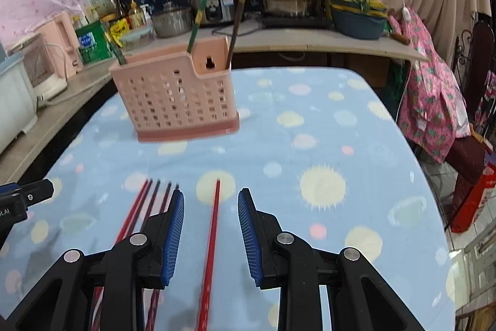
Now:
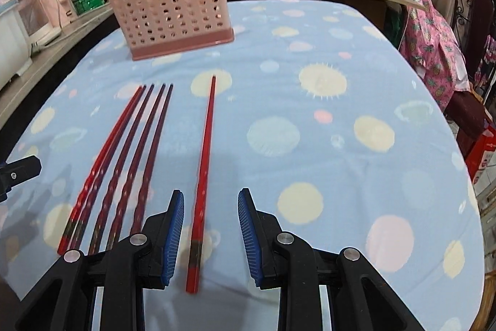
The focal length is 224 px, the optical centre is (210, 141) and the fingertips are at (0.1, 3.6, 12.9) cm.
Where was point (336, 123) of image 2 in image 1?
[329, 237]
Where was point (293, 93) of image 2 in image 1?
[293, 204]
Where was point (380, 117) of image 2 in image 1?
[371, 226]
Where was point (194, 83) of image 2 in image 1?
[199, 186]
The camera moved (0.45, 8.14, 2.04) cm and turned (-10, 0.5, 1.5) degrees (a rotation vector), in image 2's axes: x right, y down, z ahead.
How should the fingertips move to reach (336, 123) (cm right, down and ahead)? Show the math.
Match in image 1: (329, 237)
Lens distortion: too large to triangulate
Depth ~ 19.4 cm
Right of the camera ~ 12.2 cm
Down from the camera ~ -1.8 cm
Offset = (right, down, depth) - fingertips = (12.2, -1.8, 19.4) - (0.1, 3.6, 12.9) = (12.1, -5.4, 6.5) cm
Would closing now pinch that exact spot? no
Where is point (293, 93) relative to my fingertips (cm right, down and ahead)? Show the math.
Match in image 1: (293, 204)
Lens distortion: too large to triangulate
Depth ~ 23.3 cm
Right of the camera ~ 9.2 cm
Down from the camera ~ -5.4 cm
Offset = (right, down, depth) - fingertips = (9.2, -5.4, 23.3) - (0.1, 3.6, 12.9) = (9.1, -9.0, 10.4) cm
Would closing now pinch that exact spot? no
